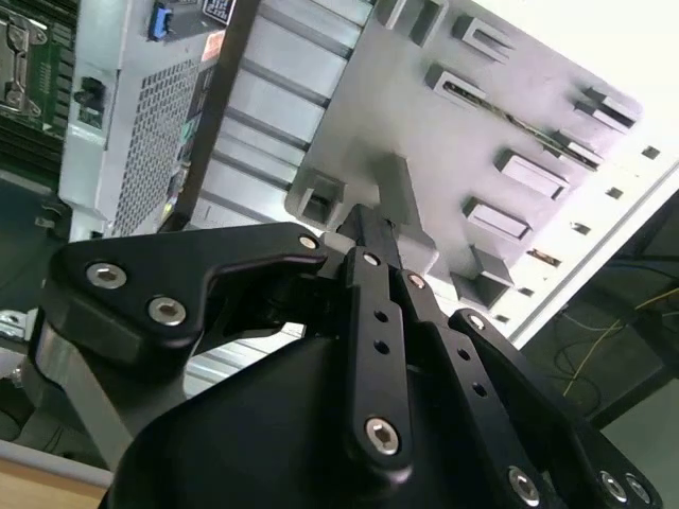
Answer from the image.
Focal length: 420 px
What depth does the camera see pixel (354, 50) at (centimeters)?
Roughly 30cm.

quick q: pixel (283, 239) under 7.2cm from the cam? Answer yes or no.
No

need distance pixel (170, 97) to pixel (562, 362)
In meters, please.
Close to 1.72m.

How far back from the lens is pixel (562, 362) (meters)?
The depth is 1.57m.

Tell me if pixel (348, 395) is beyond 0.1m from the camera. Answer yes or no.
No

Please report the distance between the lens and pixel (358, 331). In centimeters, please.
9cm or so.

